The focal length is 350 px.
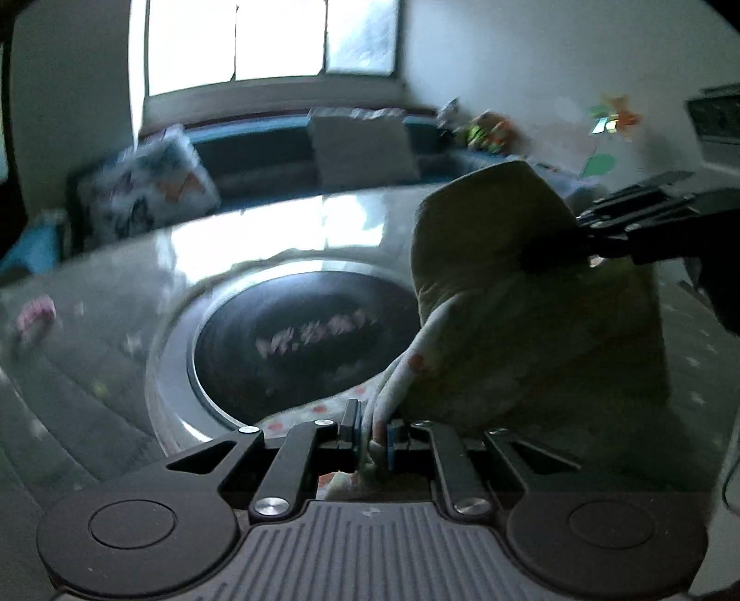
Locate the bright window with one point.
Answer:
(273,39)

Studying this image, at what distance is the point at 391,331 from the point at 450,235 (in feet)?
0.488

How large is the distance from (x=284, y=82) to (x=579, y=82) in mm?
1989

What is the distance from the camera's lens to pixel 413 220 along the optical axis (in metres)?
0.526

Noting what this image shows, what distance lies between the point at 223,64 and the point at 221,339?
104.85 inches

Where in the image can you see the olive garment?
[531, 301]

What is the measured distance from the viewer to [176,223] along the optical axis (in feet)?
4.210

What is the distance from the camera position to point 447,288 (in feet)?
0.565

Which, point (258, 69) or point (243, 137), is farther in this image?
point (258, 69)

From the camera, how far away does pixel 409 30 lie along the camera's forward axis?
210.4 cm

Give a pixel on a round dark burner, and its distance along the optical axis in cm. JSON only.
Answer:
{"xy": [296, 342], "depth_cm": 29.2}

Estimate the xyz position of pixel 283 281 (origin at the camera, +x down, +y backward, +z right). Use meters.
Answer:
(-0.047, -0.368, -0.099)

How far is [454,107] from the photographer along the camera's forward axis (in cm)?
200.0

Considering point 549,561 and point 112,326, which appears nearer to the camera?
point 549,561

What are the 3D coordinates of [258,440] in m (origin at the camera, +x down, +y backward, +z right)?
(0.033, -0.090, -0.033)

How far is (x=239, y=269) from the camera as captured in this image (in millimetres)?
388

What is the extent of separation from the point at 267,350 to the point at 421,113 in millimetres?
2614

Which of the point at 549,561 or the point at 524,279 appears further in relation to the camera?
the point at 524,279

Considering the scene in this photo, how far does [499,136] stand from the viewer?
5.923 feet

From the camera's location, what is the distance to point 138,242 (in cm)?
46.0
